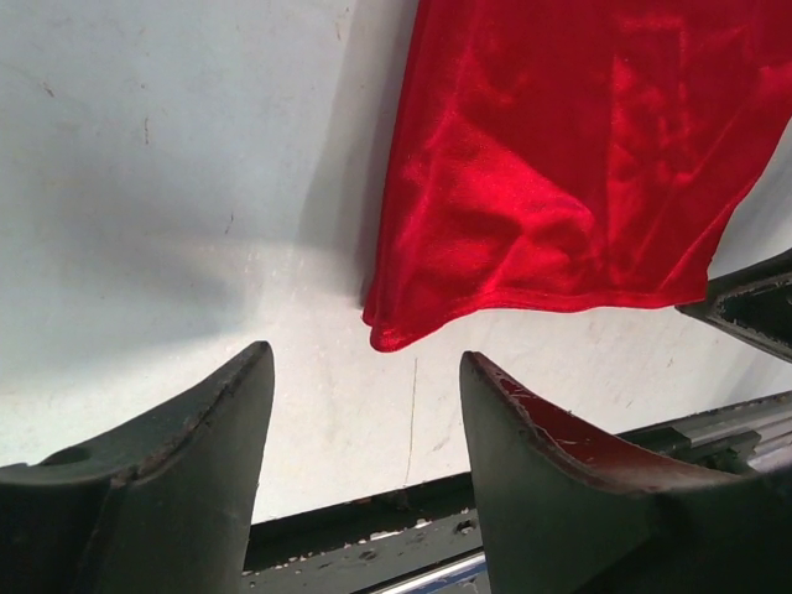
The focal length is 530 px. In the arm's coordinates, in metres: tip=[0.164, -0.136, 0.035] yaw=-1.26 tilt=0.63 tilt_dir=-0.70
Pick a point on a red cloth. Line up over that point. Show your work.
Red cloth: at (597, 110)
Where the gripper would land: (318, 314)
Gap right in the image ~ 0.113 m
Gap up in the image ~ 0.051 m
Image right, in the arm's axes = (cos(yaw), sin(yaw)) = (cos(-1.26), sin(-1.26)) = (0.306, -0.952)
Image up, in the arm's axes = (-sin(yaw), cos(yaw)) = (0.952, 0.306)
Move = gap right * image right + gap up * image up = 0.113 * (0.306, -0.952) + 0.051 * (0.952, 0.306) = (0.083, -0.092) m
Goal = tip + move = (0.164, -0.136) + (0.083, -0.092) = (0.247, -0.228) m
Distance to move = sqrt(0.083**2 + (-0.092)**2) = 0.124 m
Lined up before moving (within 0.02 m)? 0.124 >= 0.02, so no
